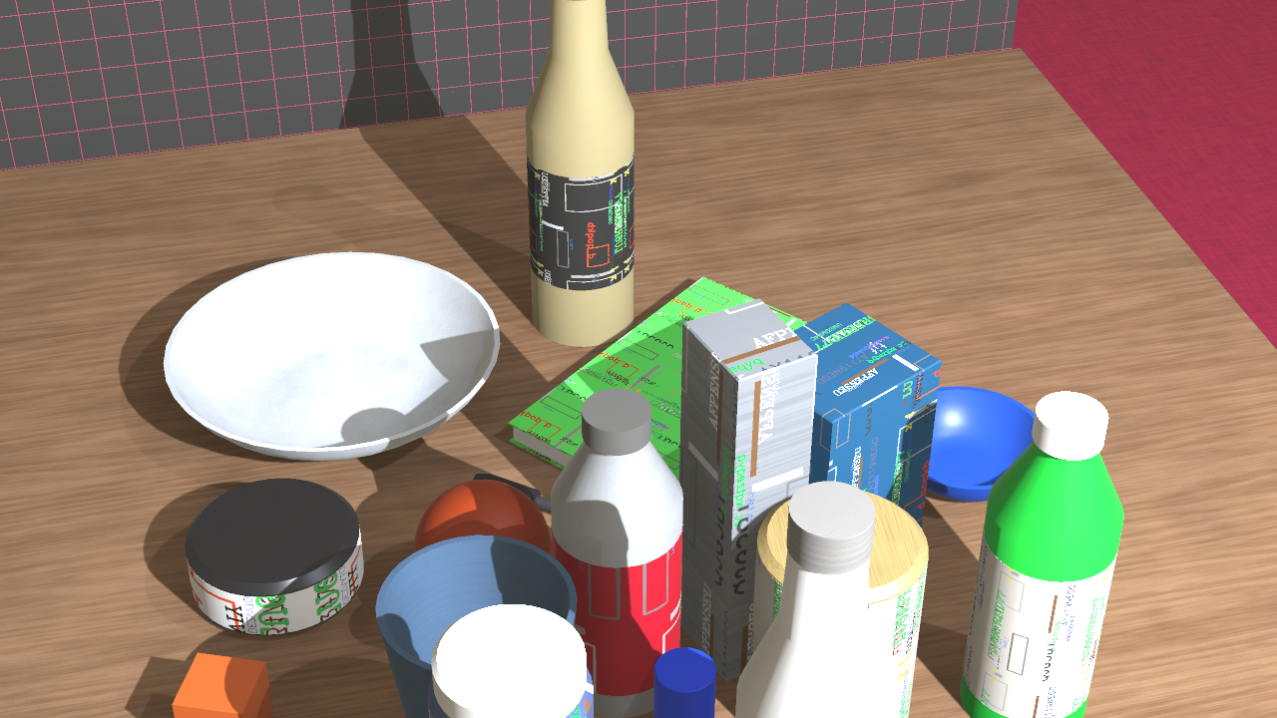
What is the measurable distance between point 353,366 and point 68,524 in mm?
186

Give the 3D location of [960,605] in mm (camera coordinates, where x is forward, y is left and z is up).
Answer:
(972, -159, -122)

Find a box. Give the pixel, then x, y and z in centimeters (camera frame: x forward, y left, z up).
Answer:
(737, 464), at (84.8, -4.3, -4.5)

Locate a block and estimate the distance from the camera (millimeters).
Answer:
(224,689), 881 millimeters

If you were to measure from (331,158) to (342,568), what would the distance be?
434 mm

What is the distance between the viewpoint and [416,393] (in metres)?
1.099

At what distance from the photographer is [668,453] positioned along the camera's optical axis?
104.4cm

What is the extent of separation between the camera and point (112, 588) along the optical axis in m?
0.979

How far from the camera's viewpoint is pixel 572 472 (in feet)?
2.798

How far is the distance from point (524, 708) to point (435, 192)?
2.005 feet

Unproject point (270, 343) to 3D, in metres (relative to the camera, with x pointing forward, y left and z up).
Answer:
(1.128, 0.211, 0.009)

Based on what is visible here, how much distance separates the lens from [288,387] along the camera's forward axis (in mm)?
1103

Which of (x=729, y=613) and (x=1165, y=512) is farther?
(x=1165, y=512)

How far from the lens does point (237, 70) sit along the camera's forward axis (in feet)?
4.380

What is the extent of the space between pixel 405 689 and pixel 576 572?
0.091m

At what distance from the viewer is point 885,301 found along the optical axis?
1179mm

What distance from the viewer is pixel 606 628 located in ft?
2.876

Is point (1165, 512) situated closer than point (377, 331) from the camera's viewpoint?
Yes

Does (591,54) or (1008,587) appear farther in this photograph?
(591,54)
